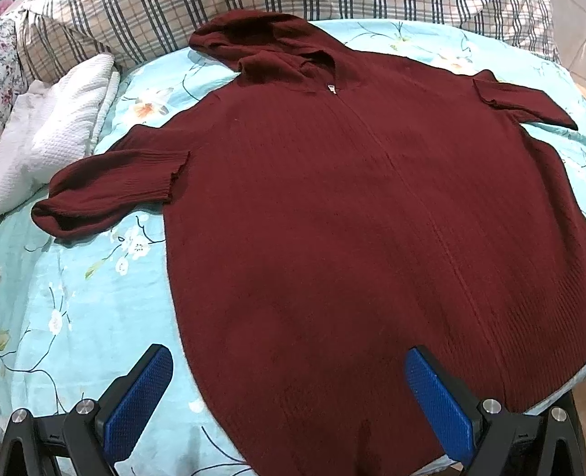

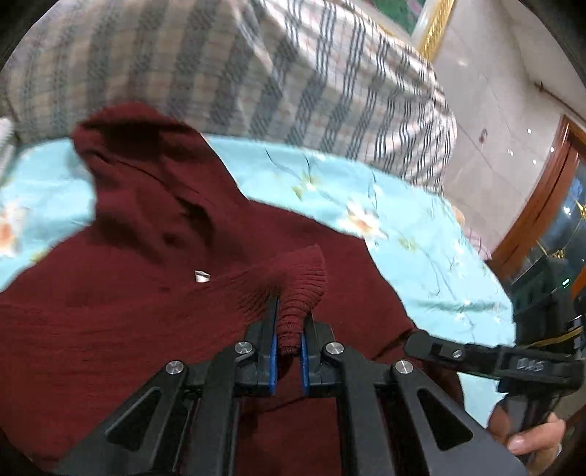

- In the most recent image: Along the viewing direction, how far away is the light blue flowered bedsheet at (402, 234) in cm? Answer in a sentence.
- Measured from the camera, the light blue flowered bedsheet at (402, 234) is 41.4 centimetres away.
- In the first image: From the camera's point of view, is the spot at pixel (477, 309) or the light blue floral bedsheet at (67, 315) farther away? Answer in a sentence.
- Seen from the camera, of the light blue floral bedsheet at (67, 315) and the spot at pixel (477, 309) the further one is the light blue floral bedsheet at (67, 315).
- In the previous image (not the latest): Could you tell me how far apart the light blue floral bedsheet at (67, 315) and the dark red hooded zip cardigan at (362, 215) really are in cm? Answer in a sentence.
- The straight-line distance between the light blue floral bedsheet at (67, 315) and the dark red hooded zip cardigan at (362, 215) is 30.0 centimetres.
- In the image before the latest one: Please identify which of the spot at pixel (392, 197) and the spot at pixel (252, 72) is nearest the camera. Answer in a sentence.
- Comparing how far the spot at pixel (392, 197) and the spot at pixel (252, 72) are from the camera, the nearer is the spot at pixel (392, 197).
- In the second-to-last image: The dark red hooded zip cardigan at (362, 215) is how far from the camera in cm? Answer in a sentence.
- As far as I can tell, the dark red hooded zip cardigan at (362, 215) is 23.0 centimetres from the camera.
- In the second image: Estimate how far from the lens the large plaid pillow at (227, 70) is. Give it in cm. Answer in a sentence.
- The estimated depth of the large plaid pillow at (227, 70) from the camera is 26.4 centimetres.
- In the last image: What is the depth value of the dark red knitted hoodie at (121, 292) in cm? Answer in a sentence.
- The distance from the camera to the dark red knitted hoodie at (121, 292) is 16.3 centimetres.
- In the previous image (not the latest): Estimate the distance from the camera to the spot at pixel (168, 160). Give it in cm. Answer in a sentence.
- Relative to the camera, the spot at pixel (168, 160) sits at a depth of 30.3 centimetres.
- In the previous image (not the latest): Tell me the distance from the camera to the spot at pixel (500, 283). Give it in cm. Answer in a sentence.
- The spot at pixel (500, 283) has a depth from the camera of 18.2 centimetres.
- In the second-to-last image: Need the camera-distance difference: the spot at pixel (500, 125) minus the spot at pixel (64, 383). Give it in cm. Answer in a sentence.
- The depth of the spot at pixel (500, 125) exceeds that of the spot at pixel (64, 383) by 12.8 centimetres.
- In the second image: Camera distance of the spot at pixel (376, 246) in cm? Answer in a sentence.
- From where the picture was taken, the spot at pixel (376, 246) is about 36.2 centimetres away.
